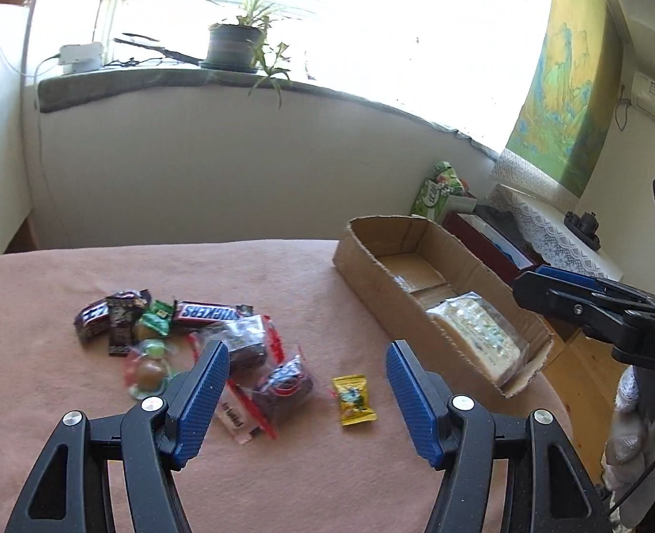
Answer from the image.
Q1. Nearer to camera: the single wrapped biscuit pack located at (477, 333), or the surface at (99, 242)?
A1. The single wrapped biscuit pack located at (477, 333).

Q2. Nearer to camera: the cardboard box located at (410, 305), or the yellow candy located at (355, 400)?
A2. The yellow candy.

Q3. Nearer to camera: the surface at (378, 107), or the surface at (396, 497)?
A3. The surface at (396, 497).

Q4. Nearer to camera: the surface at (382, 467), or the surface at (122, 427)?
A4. The surface at (122, 427).

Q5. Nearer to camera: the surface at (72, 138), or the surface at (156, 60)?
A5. The surface at (72, 138).

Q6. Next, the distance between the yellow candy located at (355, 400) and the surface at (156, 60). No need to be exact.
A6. Roughly 117 centimetres.

